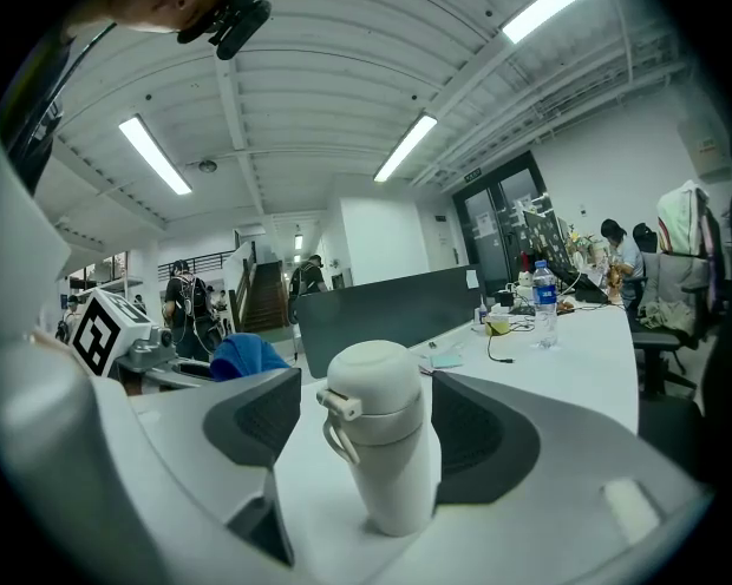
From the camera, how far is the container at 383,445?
0.3 feet

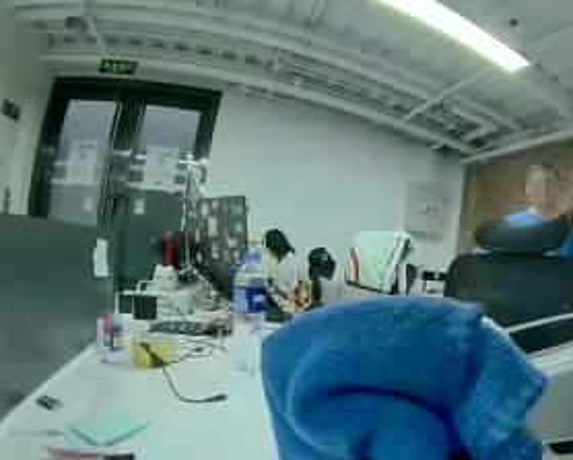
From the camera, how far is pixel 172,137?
12.0 feet

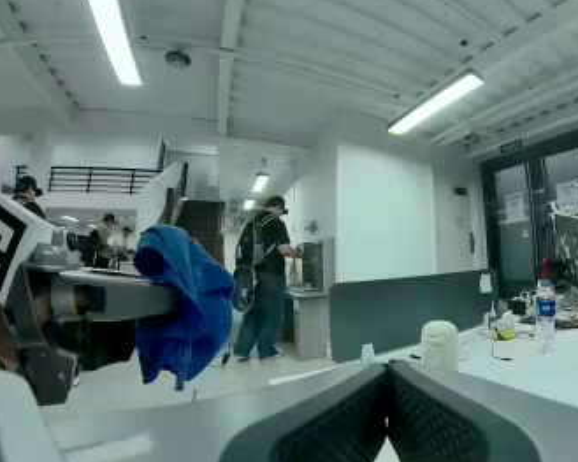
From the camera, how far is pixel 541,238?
8.4 feet

